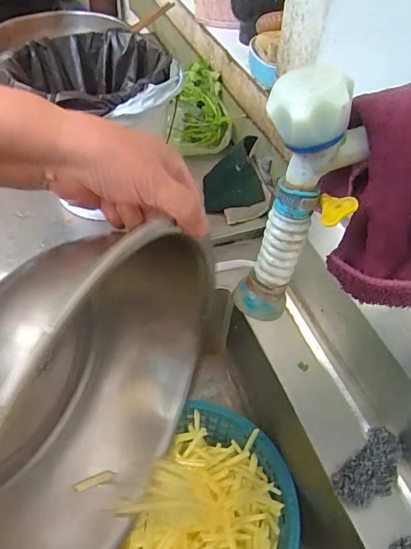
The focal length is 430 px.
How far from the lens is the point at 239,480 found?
571mm

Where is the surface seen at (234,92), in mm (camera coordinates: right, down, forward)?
(53, -327, 764)

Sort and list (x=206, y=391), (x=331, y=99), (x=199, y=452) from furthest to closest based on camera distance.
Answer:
1. (x=206, y=391)
2. (x=199, y=452)
3. (x=331, y=99)

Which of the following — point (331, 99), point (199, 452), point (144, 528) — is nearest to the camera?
point (331, 99)

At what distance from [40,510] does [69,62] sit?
24.12 inches

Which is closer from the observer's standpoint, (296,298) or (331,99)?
(331,99)

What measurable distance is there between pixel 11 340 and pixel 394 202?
0.240 meters

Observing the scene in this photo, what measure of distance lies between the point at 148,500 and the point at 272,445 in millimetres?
200

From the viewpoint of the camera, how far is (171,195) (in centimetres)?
28.4

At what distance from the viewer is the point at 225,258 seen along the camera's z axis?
2.104 feet

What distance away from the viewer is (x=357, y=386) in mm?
514

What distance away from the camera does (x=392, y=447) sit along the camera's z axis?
0.437 metres

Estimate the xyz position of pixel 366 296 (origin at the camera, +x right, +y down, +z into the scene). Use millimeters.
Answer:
(116, 16, 306)

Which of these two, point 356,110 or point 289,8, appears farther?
point 289,8

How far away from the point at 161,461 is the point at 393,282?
0.326 metres

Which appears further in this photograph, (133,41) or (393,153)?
(133,41)

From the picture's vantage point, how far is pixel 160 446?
0.477 meters

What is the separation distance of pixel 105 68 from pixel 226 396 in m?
0.559

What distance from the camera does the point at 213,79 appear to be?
0.818 m

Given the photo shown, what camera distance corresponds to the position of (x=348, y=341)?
1.738 ft

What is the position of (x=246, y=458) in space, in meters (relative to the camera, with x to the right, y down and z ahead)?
(0.058, 0.258, 0.599)

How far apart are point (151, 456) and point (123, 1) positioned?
1.399 m

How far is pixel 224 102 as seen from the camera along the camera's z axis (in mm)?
805
